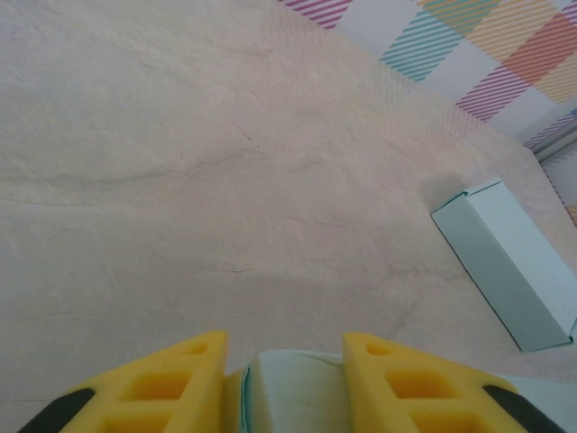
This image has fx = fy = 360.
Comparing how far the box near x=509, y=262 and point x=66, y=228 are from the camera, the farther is the box near x=509, y=262.
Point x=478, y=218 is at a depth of 0.323 meters.
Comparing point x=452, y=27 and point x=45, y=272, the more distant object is point x=452, y=27.
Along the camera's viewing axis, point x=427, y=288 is 0.296 meters out.
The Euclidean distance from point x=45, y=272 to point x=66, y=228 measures 0.024 meters.
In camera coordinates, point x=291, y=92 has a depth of 0.342 meters.
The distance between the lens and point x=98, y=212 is 0.187 meters.
